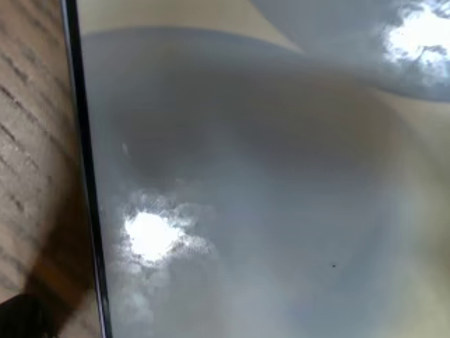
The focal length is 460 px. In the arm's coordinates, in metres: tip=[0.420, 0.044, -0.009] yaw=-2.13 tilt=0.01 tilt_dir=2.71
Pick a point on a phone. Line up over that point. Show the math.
Phone: at (347, 63)
Spot straight below the gripper: (262, 320)
Error right in the image ≈ 0.013 m
Error up in the image ≈ 0.055 m
Image right, in the arm's axes = (cos(yaw), sin(yaw)) = (cos(-2.13), sin(-2.13)) = (-0.531, -0.848)
Image up, in the arm's axes = (-sin(yaw), cos(yaw)) = (0.848, -0.531)
Move = error right × image right + error up × image up = 0.013 × (-0.531, -0.848) + 0.055 × (0.848, -0.531) = (0.040, -0.040) m
Goal = tip + move = (0.420, 0.044) + (0.040, -0.040) = (0.460, 0.004) m
Distance to move = √(0.040² + (-0.040)²) = 0.057 m
Lined up to begin with (within 0.02 m)? 0.057 ≥ 0.02, so no
